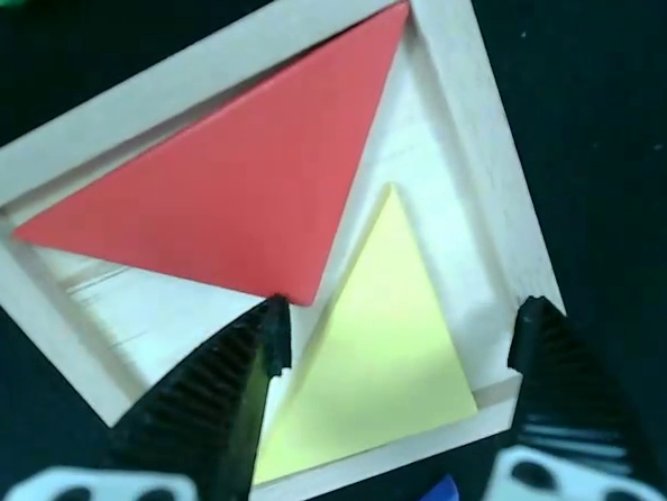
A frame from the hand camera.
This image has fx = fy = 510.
Along the camera's viewing axis, the yellow triangle at (376, 353) is 142 mm out.
Between pixel (628, 446) and pixel (463, 228), the one lying at greater depth is pixel (463, 228).
The actual distance between pixel (628, 446) and the yellow triangle at (376, 353) is close to 68 mm.
From the lens, pixel (651, 44) is about 112 mm away.
In camera coordinates, pixel (501, 103) has a depth of 116 mm.
In this photo, of pixel (437, 284) and pixel (265, 480), the more distant one is pixel (265, 480).
